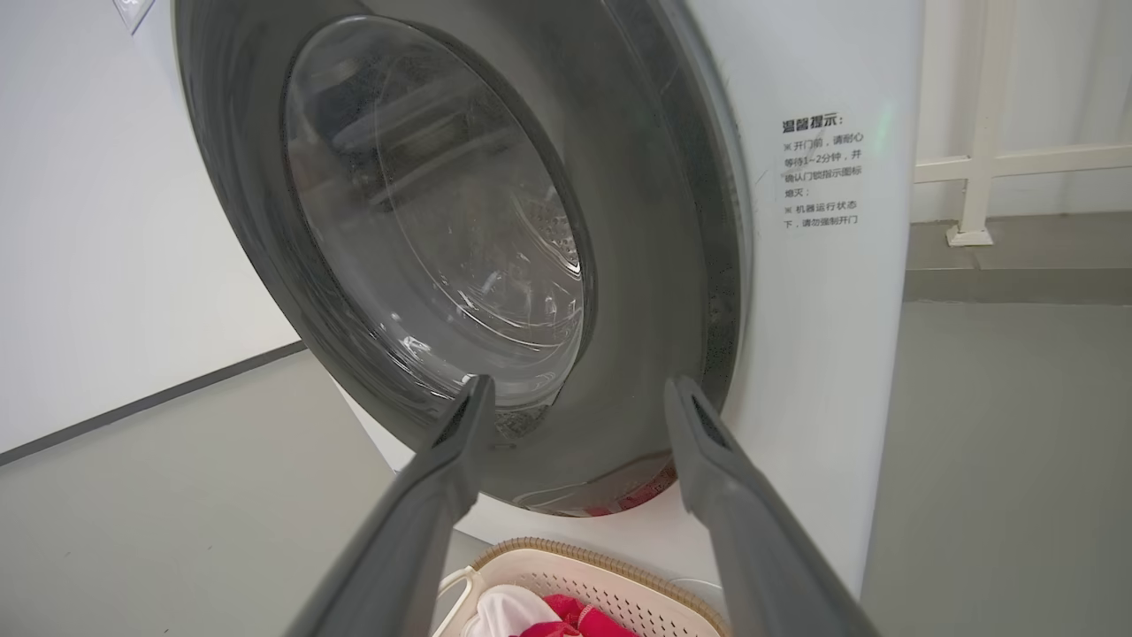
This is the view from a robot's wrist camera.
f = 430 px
Question: If the photo were flipped vertically, which side would the white railing @ (976, 166) be on, left or right? Answer in JSON.
Answer: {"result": "right"}

Question: Sorting objects by depth in ascending order, with depth measured from the camera, which comes last, the white railing @ (976, 166) or the printed notice @ (823, 142)? Answer in JSON.
Answer: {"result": "the white railing"}

